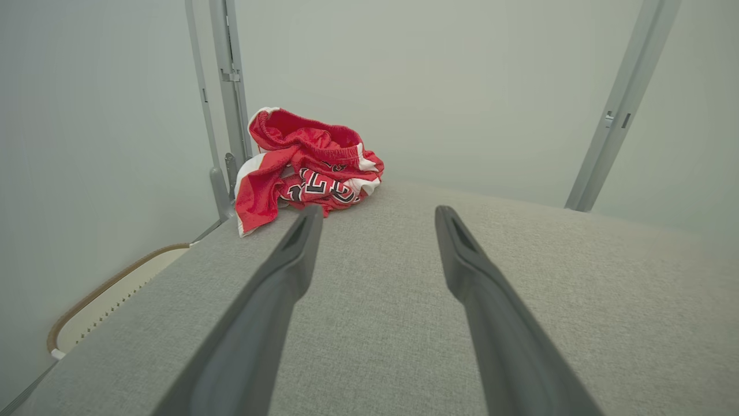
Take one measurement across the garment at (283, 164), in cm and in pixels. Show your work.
Actual size ≈ 18.3 cm
Endpoints: (237, 176), (363, 145)
Apparent size = √((363 − 237)² + (176 − 145)²) = 130 px
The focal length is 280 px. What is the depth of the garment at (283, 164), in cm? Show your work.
Distance = focal length × actual size ÷ apparent size = 280 × 18.3 ÷ 130 = 39.4 cm
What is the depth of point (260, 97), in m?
0.841
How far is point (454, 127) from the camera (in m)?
0.743
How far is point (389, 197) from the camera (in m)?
0.463
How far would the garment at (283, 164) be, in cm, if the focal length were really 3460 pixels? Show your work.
Distance = focal length × actual size ÷ apparent size = 3460 × 18.3 ÷ 130 = 487.1 cm
